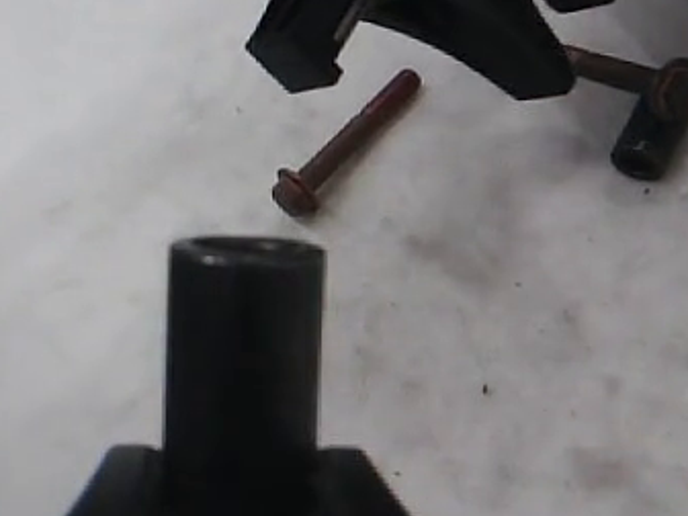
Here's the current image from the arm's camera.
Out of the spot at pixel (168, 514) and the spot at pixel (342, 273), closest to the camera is the spot at pixel (168, 514).
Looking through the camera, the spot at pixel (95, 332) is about 376 mm away.
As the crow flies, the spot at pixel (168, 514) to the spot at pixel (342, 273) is 252 mm.
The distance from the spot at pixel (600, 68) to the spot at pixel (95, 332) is 207 mm.
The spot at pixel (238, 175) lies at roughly 395 mm from the camera.
